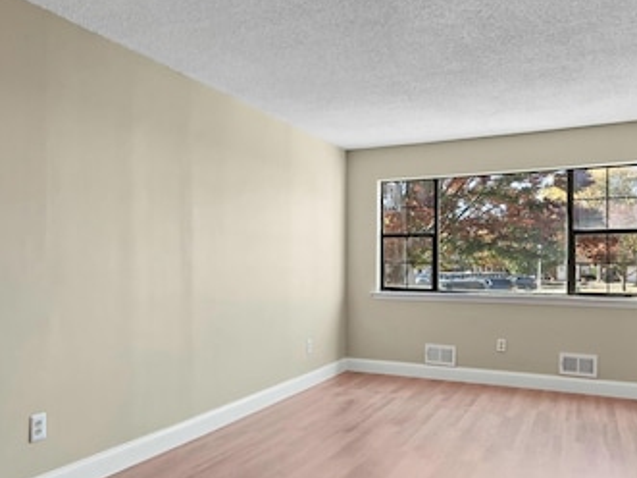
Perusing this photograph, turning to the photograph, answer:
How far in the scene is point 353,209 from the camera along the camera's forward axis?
6537 millimetres

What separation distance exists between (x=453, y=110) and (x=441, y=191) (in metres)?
1.44

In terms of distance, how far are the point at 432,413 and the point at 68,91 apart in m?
3.45

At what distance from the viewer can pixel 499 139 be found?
19.5ft

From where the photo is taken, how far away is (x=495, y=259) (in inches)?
238

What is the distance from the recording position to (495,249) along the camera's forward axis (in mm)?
6059

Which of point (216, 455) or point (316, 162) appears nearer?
point (216, 455)

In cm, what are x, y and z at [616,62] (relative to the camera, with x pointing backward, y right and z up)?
(-392, 179, 105)

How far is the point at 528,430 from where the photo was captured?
4.24m

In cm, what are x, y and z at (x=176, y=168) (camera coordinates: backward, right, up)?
(-383, -92, 45)

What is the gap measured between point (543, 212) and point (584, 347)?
129 centimetres

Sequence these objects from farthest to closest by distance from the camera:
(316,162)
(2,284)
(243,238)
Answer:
(316,162), (243,238), (2,284)

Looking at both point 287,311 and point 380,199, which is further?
point 380,199

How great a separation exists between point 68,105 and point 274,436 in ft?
8.02

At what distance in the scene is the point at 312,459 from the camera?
11.5 ft

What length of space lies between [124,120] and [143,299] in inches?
41.1

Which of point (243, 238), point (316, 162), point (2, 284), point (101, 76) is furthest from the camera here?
point (316, 162)

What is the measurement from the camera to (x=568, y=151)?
223 inches

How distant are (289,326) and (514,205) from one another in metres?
2.49

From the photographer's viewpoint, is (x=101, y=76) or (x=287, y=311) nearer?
(x=101, y=76)

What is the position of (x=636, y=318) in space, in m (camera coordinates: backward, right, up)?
(-5.39, 2.71, -0.71)

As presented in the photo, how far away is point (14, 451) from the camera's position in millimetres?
2589

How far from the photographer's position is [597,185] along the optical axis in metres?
5.68
